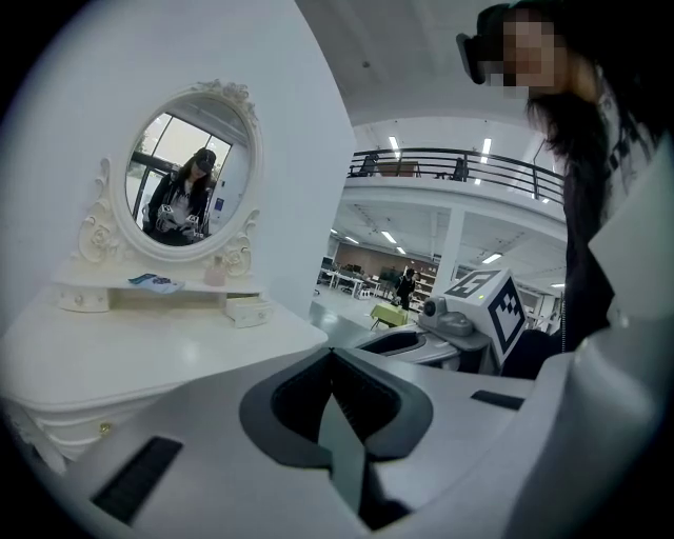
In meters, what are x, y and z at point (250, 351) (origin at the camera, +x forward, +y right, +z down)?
(0.375, -0.231, 0.225)

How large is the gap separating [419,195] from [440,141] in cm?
311.0

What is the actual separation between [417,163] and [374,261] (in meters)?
3.17

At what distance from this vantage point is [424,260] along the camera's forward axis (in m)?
4.63

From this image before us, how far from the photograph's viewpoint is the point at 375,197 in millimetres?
2955

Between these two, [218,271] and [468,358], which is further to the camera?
[218,271]

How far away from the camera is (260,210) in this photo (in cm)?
64.1

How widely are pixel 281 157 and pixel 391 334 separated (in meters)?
0.82

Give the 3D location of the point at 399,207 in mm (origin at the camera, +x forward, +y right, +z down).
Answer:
(2969, 1310, -1240)

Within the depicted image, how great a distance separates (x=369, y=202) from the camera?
10.335ft

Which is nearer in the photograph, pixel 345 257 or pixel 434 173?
pixel 434 173

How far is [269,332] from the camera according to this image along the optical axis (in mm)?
500

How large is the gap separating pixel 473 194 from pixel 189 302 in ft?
11.09

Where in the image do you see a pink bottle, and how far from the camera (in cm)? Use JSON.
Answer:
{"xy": [215, 274], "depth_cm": 48.1}

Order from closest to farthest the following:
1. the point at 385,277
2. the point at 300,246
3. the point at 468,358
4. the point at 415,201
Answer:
1. the point at 468,358
2. the point at 300,246
3. the point at 415,201
4. the point at 385,277

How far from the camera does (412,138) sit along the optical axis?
12.565ft

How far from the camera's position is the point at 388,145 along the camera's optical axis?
4.40m

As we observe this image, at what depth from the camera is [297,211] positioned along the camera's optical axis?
830mm
